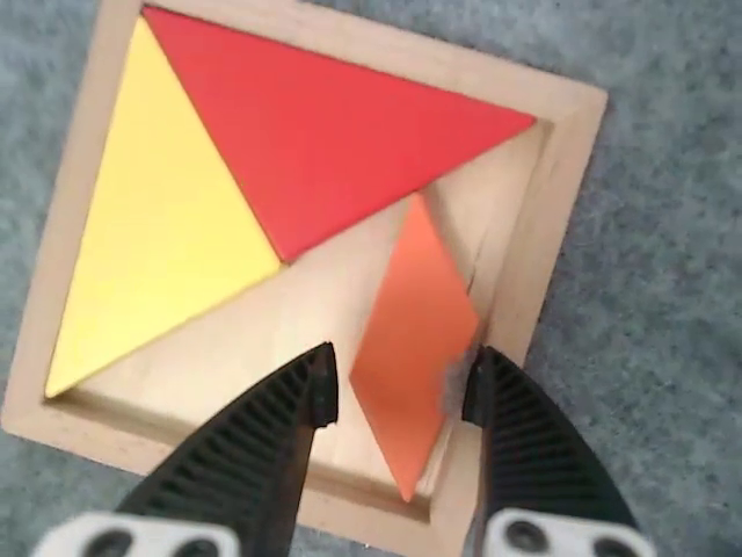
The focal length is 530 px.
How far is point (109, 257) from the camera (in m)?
0.14
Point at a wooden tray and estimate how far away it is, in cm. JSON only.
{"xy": [570, 173], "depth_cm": 12.9}
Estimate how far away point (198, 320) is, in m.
0.15
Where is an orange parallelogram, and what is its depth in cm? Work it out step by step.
Position in the image: (413, 331)
Opposite edges: (364, 331), (454, 362)
Size in the image = √((454 − 364)² + (362 − 331)²) = 95 px
Real size ≈ 2.4 cm
Distance from the camera = focal length × real size ÷ size in the image = 530 × 2.4 ÷ 95 = 13.4 cm
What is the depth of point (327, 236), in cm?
13.7
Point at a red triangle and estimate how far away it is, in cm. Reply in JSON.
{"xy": [324, 129], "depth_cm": 13.6}
